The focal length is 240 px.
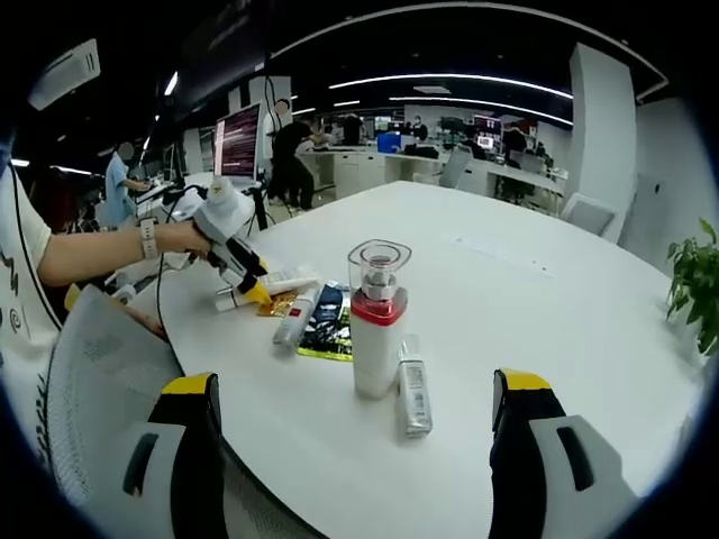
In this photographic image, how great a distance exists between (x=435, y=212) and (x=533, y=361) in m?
0.581

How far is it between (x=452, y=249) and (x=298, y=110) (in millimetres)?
5790

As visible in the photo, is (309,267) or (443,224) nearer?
(309,267)

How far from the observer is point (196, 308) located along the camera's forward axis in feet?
1.186

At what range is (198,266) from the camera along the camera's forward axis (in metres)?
0.489

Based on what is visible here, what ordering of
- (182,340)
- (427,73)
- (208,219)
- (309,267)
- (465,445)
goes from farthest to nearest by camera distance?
1. (427,73)
2. (309,267)
3. (182,340)
4. (208,219)
5. (465,445)

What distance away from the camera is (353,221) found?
2.191 feet

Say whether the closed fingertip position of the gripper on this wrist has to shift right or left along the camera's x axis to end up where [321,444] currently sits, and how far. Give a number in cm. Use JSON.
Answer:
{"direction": "left", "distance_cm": 4.5}

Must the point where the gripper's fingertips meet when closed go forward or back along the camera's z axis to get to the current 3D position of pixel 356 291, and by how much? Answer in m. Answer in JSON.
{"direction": "forward", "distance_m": 0.054}

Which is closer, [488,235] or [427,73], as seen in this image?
[488,235]

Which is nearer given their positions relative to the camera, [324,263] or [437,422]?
[437,422]

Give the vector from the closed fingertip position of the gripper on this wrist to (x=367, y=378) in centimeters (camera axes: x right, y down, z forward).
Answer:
(0.0, 5.0, 8.5)

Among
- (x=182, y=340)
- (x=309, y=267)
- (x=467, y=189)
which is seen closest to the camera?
(x=182, y=340)

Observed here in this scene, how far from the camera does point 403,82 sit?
172.20 inches

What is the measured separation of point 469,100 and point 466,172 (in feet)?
13.578

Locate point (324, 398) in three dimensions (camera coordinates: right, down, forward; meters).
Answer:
(-0.035, 0.141, 0.232)

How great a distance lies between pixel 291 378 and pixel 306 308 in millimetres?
102

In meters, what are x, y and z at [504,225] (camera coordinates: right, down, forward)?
(0.481, -0.145, 0.648)

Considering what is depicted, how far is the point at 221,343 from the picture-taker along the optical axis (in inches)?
11.71

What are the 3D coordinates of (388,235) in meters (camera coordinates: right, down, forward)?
(0.080, -0.086, 0.580)

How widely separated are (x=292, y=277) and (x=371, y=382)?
0.783ft

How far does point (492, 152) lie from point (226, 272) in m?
5.065

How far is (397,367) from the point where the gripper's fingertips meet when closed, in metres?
0.113

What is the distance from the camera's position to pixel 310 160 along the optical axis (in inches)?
138.62

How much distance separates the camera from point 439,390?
23.2 cm

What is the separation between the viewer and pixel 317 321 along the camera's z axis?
332mm

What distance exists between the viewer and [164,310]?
13.84 inches
